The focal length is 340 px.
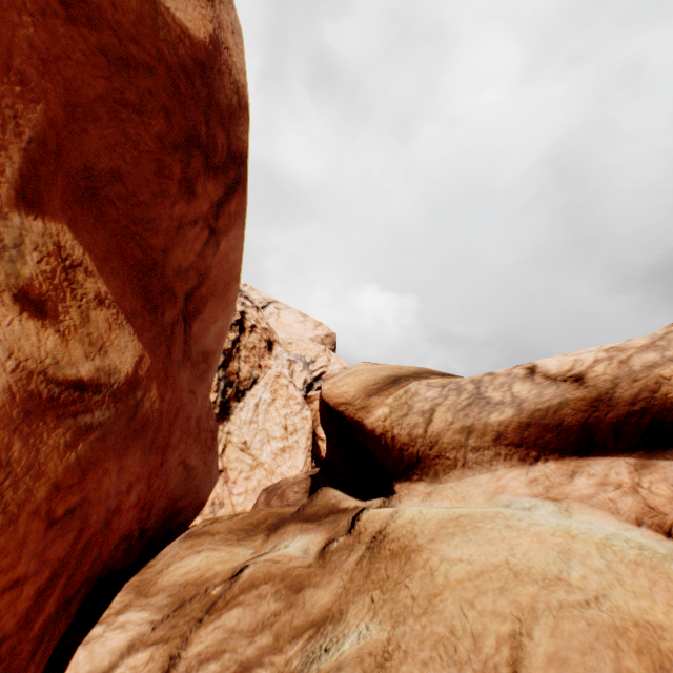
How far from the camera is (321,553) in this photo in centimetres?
406

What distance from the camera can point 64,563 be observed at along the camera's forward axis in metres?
3.30

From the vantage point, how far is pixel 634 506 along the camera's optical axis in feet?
11.4

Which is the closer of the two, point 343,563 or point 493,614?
point 493,614

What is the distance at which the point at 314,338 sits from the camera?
71.6 m

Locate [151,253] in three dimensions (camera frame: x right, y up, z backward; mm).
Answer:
(-2329, 1042, -4246)

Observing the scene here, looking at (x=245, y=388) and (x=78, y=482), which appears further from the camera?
(x=245, y=388)

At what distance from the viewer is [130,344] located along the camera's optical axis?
12.8 feet

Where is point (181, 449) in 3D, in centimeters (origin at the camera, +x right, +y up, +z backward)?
(-285, -208, -619)

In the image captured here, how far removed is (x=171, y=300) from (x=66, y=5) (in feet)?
9.93

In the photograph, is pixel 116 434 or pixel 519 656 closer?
pixel 519 656

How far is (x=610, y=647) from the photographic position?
2123mm

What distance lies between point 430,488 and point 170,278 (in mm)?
4655

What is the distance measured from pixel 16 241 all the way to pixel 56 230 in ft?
1.38

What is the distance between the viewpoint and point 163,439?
497cm

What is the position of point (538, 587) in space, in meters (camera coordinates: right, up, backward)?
(1.54, -1.90, -2.55)

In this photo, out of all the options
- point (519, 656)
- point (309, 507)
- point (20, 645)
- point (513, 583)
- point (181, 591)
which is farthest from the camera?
point (309, 507)

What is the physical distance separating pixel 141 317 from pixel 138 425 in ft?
4.37

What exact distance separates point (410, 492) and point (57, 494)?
13.0 ft

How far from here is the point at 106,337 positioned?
3.50 meters

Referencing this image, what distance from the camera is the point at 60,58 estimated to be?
110 inches

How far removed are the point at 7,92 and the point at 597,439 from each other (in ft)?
21.2

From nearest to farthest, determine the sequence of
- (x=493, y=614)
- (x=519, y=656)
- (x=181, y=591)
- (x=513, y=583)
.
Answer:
(x=519, y=656) → (x=493, y=614) → (x=513, y=583) → (x=181, y=591)
